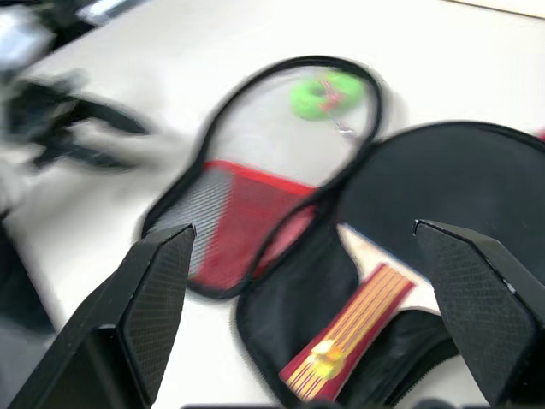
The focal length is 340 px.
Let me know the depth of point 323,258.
24.9 centimeters.

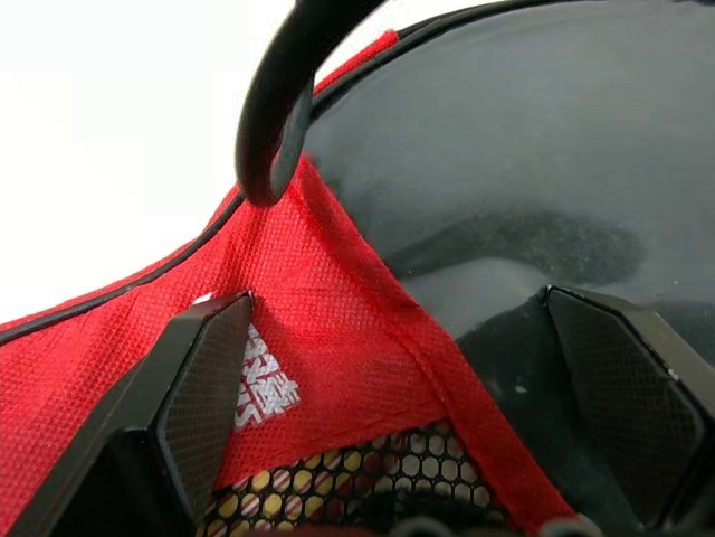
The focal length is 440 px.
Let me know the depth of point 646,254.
10.5 centimeters.

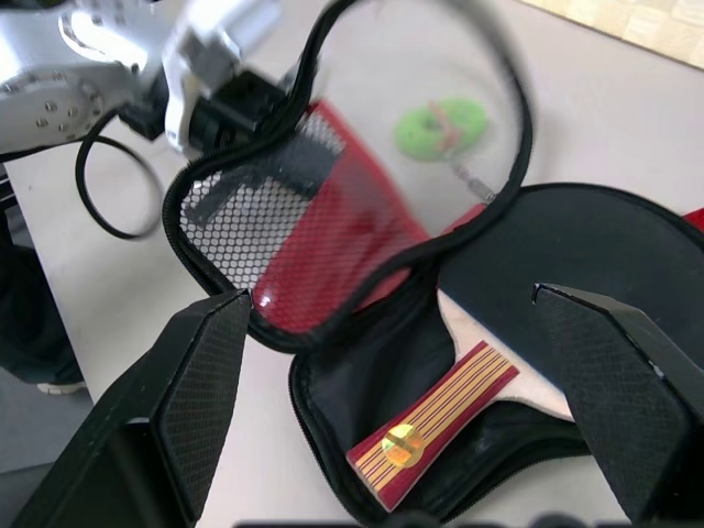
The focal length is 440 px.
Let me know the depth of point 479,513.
21.8 centimeters.

